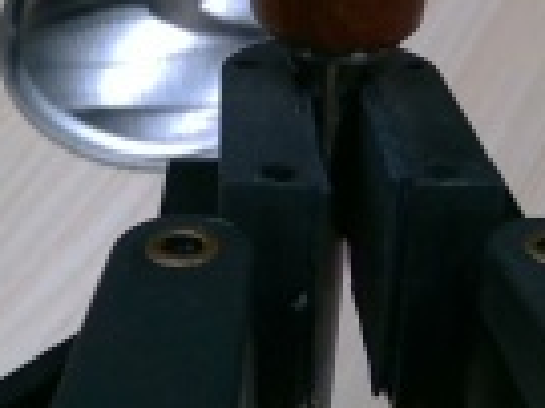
Seen from the camera, point (377, 123) lies at a depth of 0.091 m.
Taking depth into account, point (66, 175) and point (248, 103) are 0.224 m apart.
Point (409, 147) lies at a distance from point (377, 123) of about 0.006 m.
Of point (248, 103) and point (66, 175), the one in front from the camera's view is point (248, 103).
The scene depth at point (240, 389) is 0.062 m.
